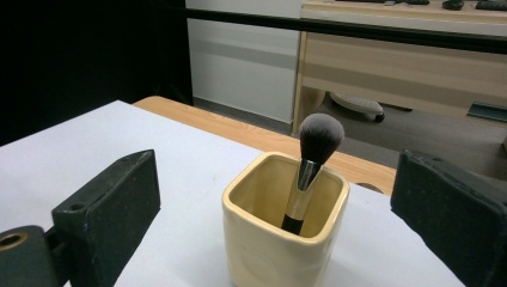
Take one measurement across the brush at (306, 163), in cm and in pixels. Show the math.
Actual size ≈ 8.4 cm
Endpoints: (286, 209), (329, 116)
Size in the image = √((329 − 286)² + (209 − 116)²) = 102 px
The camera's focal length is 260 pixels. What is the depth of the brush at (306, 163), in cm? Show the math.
Distance = focal length × actual size / size in the image = 260 × 8.4 / 102 = 21.4 cm
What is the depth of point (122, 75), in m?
1.471
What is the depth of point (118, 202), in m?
0.069
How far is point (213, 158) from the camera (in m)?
0.416
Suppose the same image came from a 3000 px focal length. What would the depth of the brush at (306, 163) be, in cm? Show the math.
Distance = focal length × actual size / size in the image = 3000 × 8.4 / 102 = 247.1 cm
